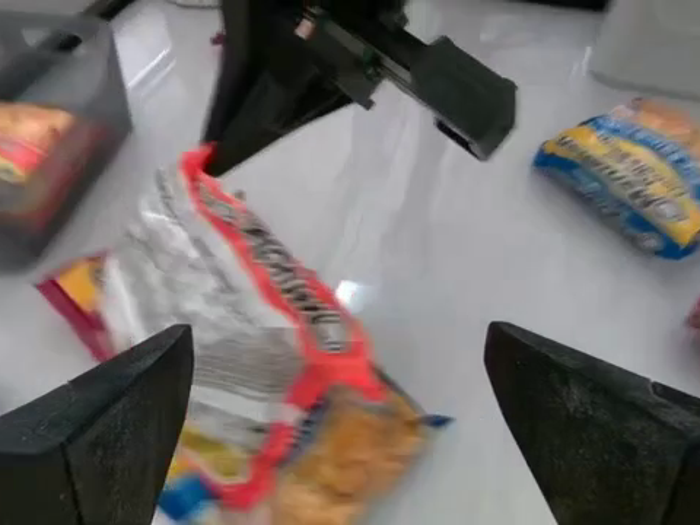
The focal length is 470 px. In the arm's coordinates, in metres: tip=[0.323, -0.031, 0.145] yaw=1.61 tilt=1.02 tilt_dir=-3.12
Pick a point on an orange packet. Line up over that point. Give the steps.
Orange packet: pixel (250, 315)
Going straight down, the gripper lands at: (314, 485)
Error right in the image ~ -0.026 m
Error up in the image ~ 0.036 m
Image right, in the arm's axes = (cos(yaw), sin(yaw)) = (cos(1.61), sin(1.61)) = (-0.039, 0.999)
Image up, in the arm's axes = (-sin(yaw), cos(yaw)) = (-0.999, -0.039)
Move = error right * image right + error up * image up = -0.026 * (-0.039, 0.999) + 0.036 * (-0.999, -0.039) = (-0.035, -0.027) m
Target = tip + move = (0.323, -0.031) + (-0.035, -0.027) = (0.288, -0.058) m
Distance to move = sqrt((-0.035)**2 + (-0.027)**2) = 0.044 m
Already lined up (within 0.02 m)? 0.044 >= 0.02, so no
